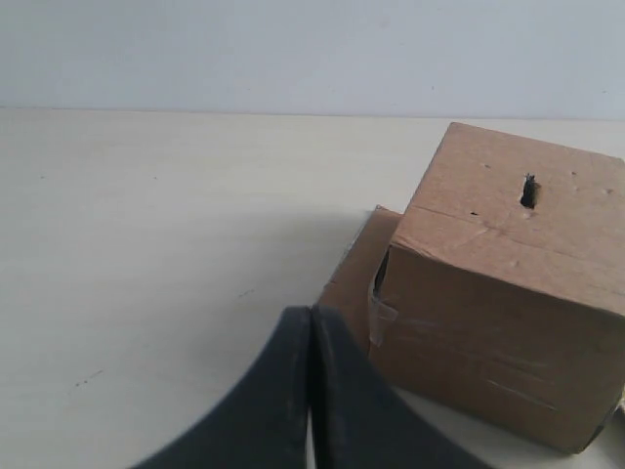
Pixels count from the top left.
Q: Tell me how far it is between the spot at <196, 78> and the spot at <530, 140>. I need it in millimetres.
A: Straight line: 432 mm.
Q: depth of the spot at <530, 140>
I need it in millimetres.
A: The spot at <530, 140> sits about 384 mm away.
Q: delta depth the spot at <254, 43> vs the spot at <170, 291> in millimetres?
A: Around 238 mm, I think.
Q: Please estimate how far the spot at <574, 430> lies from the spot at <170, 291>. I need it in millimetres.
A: Around 287 mm.
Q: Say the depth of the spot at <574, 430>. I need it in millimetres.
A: Maybe 276 mm.
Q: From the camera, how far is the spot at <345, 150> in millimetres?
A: The depth is 592 mm.
